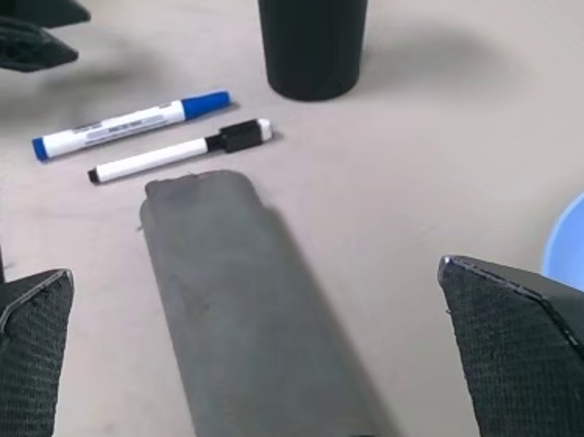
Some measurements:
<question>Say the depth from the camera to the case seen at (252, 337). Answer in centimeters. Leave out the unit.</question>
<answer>24.2</answer>
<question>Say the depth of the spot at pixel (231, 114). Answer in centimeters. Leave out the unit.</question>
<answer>40.2</answer>
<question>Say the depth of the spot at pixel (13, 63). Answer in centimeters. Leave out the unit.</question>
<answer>36.6</answer>
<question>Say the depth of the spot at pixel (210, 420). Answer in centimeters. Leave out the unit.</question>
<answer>21.5</answer>
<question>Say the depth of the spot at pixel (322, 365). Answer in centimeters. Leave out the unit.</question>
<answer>23.1</answer>
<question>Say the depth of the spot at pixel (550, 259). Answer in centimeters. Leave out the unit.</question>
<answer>26.8</answer>
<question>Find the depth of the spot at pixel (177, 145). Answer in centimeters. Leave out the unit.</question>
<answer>36.4</answer>
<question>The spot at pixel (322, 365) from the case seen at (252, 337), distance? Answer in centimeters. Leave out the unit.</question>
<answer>3.0</answer>
